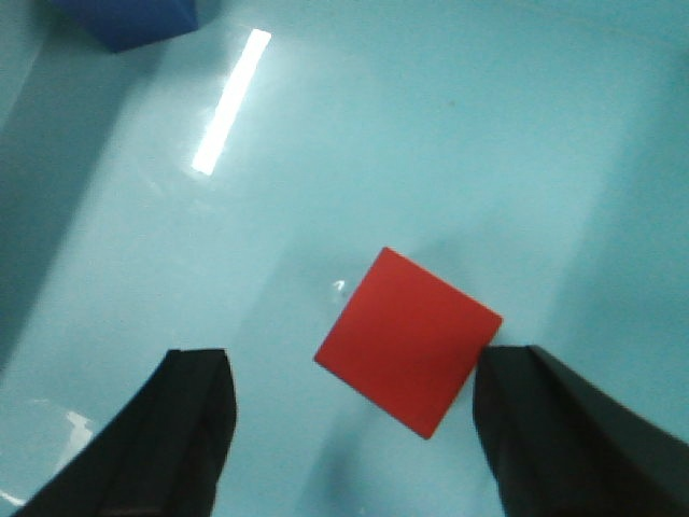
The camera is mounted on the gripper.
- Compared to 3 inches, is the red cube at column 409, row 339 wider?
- Nope.
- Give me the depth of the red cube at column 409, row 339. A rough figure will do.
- The red cube at column 409, row 339 sits about 5 inches away.
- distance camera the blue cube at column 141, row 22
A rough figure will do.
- Looks like 8 inches.
